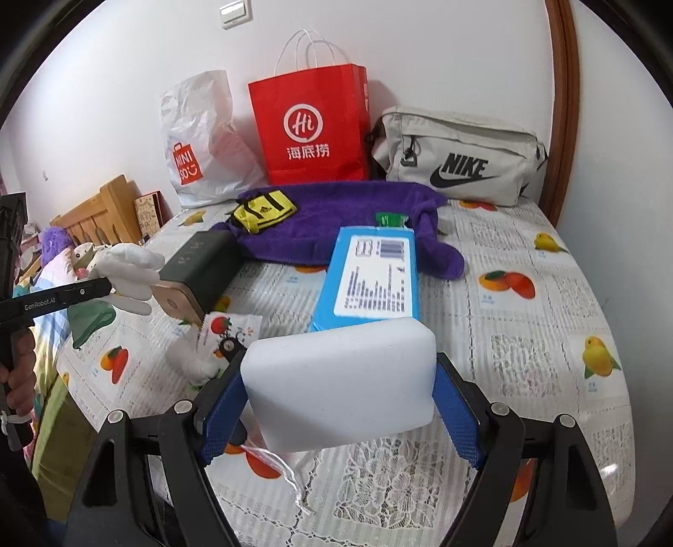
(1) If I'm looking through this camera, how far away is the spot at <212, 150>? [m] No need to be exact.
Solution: 0.45 metres
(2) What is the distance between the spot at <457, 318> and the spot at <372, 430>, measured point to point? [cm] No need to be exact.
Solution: 20 centimetres
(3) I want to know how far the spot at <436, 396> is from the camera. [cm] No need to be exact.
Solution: 10 centimetres
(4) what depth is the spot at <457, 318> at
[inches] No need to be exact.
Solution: 10 inches
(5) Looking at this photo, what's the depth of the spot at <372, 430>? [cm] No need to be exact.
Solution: 10 centimetres
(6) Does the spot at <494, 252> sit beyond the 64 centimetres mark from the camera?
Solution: No
